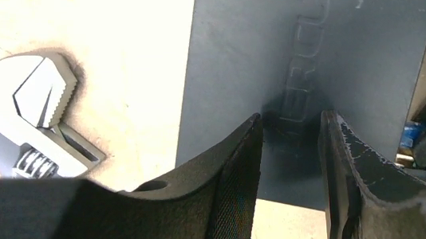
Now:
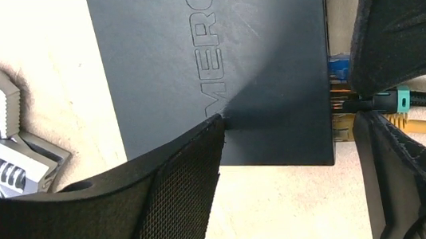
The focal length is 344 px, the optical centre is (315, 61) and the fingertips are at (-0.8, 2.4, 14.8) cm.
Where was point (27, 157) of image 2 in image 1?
[65, 151]
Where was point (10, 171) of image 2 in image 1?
[40, 163]
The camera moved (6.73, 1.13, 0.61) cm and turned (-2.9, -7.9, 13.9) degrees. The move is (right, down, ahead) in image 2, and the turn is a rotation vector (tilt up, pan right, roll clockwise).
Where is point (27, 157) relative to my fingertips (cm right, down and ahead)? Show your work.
Same point in image 1: (65, 151)
Lens distortion: small
Without the rotation = (65, 151) rotated by (2.9, 7.9, -13.9) degrees = (157, 173)
Disparity in x = 157 - 27 = 130 px
Pixels from centre = 157 - 315 = -158 px
Depth = (focal length · move right - pixels from centre · move ahead) / disparity = (344 · 6.73 - (-158) · 0.61) / 130 = (2315.12 - (-96.38)) / 130 = 2411.5 / 130 = 18.6 cm
Right of the camera ≈ -15.8 cm
Down from the camera ≈ 5.3 cm
Offset = (right, down, depth) - fingertips = (-15.8, 5.3, 18.6) - (-0.8, 2.4, 14.8) = (-15.0, 2.9, 3.8) cm
Is that point where the fingertips would close? no
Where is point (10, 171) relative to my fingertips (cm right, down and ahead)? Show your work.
Same point in image 1: (40, 163)
Lens distortion: small
Without the rotation = (40, 163) rotated by (2.9, 7.9, -13.9) degrees = (140, 188)
Disparity in x = 140 - 10 = 130 px
Pixels from centre = 140 - 315 = -175 px
Depth = (focal length · move right - pixels from centre · move ahead) / disparity = (344 · 6.73 - (-175) · 0.61) / 130 = (2315.12 - (-106.75)) / 130 = 2421.87 / 130 = 18.6 cm
Right of the camera ≈ -16.7 cm
Down from the camera ≈ 6.1 cm
Offset = (right, down, depth) - fingertips = (-16.7, 6.1, 18.6) - (-0.8, 2.4, 14.8) = (-15.9, 3.7, 3.8) cm
Is that point where the fingertips would close? no
